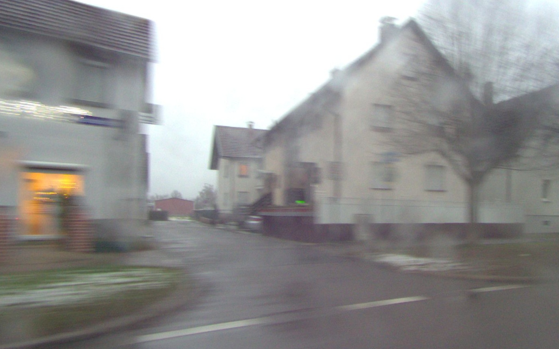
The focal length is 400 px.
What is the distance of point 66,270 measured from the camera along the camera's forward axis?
23.8ft

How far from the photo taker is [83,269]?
7.25 meters

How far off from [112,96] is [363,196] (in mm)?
9902

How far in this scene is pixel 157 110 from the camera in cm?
1536

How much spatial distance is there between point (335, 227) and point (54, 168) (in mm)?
9751

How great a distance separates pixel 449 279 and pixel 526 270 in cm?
191

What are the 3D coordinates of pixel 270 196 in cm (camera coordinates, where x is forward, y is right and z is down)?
(2935, -62, 154)

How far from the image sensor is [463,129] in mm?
12762

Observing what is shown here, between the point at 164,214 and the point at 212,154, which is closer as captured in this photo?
the point at 212,154

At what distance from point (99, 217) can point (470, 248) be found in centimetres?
1187

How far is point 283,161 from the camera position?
27.7 metres

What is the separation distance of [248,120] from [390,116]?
92.5ft

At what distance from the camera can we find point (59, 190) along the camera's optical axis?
12314 mm

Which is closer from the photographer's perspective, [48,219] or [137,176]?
[48,219]

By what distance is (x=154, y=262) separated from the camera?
27.7 ft

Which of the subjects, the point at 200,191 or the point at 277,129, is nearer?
the point at 277,129

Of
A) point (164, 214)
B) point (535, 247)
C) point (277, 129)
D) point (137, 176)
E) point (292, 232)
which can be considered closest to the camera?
point (535, 247)

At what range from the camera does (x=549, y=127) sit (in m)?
11.6

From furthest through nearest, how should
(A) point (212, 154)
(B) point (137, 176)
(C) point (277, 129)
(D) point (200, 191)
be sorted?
(D) point (200, 191) > (A) point (212, 154) > (C) point (277, 129) > (B) point (137, 176)

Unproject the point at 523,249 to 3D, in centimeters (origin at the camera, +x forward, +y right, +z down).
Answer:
(1087, 702, 207)

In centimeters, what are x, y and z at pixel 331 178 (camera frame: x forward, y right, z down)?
(1515, 199, 14)

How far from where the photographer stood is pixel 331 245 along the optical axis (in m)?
13.0

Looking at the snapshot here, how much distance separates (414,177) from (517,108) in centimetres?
887
